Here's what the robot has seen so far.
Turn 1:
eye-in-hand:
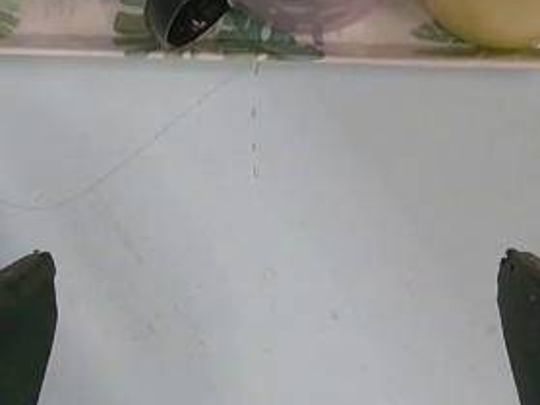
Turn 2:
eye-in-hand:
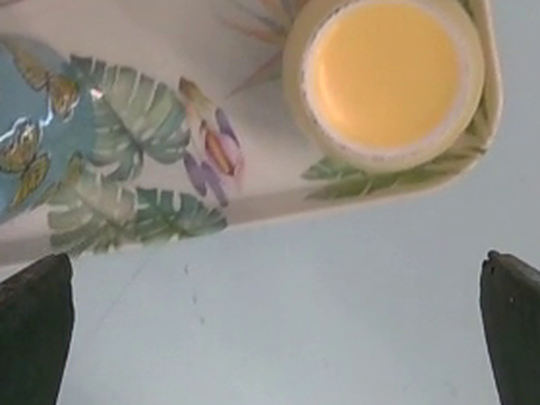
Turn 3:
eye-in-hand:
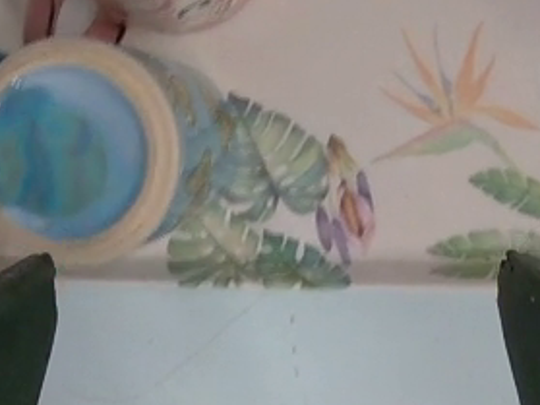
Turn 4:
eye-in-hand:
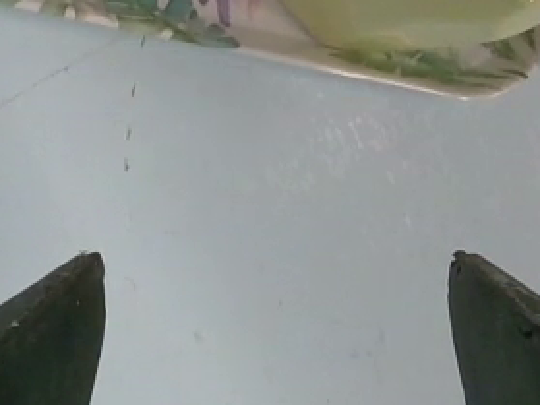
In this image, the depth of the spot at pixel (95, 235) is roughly 27.7cm.
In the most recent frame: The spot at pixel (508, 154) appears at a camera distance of 32.6cm.
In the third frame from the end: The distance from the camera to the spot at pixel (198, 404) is 39.6cm.
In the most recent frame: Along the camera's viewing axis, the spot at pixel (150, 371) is 29.0cm out.
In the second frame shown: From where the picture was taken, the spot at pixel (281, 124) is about 35.6cm away.
